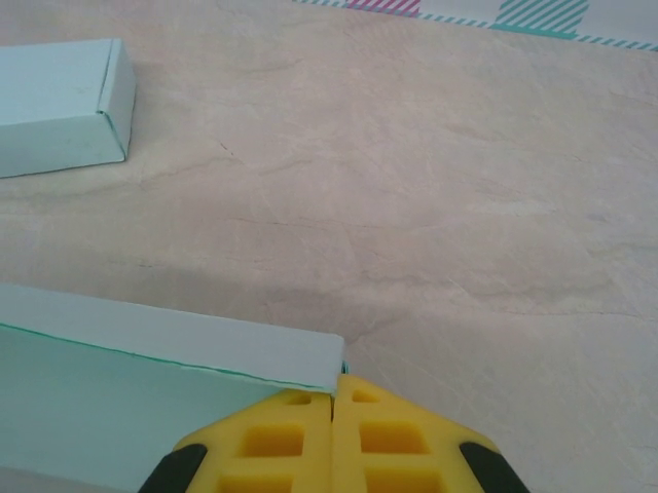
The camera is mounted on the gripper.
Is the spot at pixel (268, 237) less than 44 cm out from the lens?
yes
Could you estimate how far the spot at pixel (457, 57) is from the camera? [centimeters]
Maybe 39.7 cm.
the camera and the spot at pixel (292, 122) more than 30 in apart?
no
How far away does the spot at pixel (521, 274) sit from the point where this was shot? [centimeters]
Roughly 24.9 cm.
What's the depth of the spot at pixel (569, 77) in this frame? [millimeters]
That's 379 mm.
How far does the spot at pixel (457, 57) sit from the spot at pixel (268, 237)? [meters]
Around 0.281 m.
